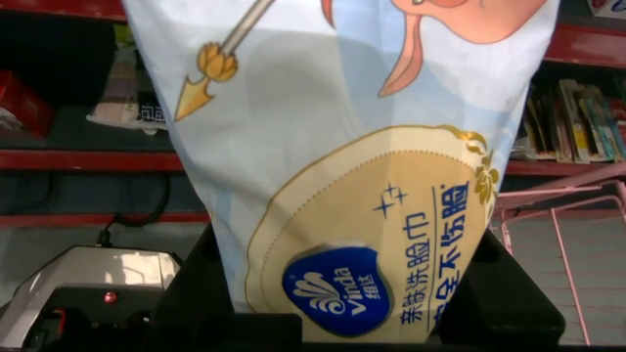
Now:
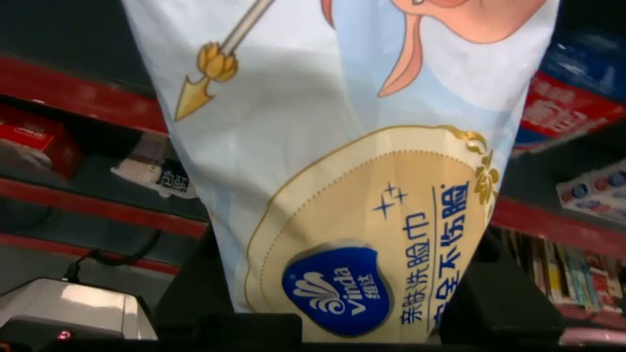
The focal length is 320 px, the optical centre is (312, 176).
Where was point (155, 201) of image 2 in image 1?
[143, 142]
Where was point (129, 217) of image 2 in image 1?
[125, 164]
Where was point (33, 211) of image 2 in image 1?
[42, 192]
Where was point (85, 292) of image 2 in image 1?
[121, 255]
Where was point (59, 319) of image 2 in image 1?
[103, 282]
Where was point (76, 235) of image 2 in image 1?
[91, 204]
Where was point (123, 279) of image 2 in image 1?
[153, 237]
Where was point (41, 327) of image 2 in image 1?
[89, 289]
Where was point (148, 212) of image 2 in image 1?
[141, 153]
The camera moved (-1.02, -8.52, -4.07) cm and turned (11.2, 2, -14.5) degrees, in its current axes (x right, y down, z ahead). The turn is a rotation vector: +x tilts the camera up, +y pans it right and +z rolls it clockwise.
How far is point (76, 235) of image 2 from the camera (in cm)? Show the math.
In image 1: (91, 204)
Lens distortion: small
Corrected for the turn = (91, 204) rotated by (-11.2, -2, 14.5) degrees = (62, 208)
Disparity in y = 208 - 235 = -27 px
Pixels from centre = 208 - 176 = 32 px
Depth = (focal length * move down - pixels from centre * move ahead) / disparity = (320 * (-8.52) - 32 * (-4.07)) / (-27) = (-2726.4 - (-130.24)) / (-27) = -2596.16 / (-27) = 96.2 cm
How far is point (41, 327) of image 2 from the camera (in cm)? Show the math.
In image 1: (89, 289)
Lens distortion: small
Corrected for the turn = (89, 289) rotated by (-11.2, -2, 14.5) degrees = (22, 299)
Disparity in y = 299 - 327 = -28 px
Pixels from centre = 299 - 176 = 123 px
Depth = (focal length * move down - pixels from centre * move ahead) / disparity = (320 * (-8.52) - 123 * (-4.07)) / (-28) = (-2726.4 - (-500.61)) / (-28) = -2225.79 / (-28) = 79.5 cm
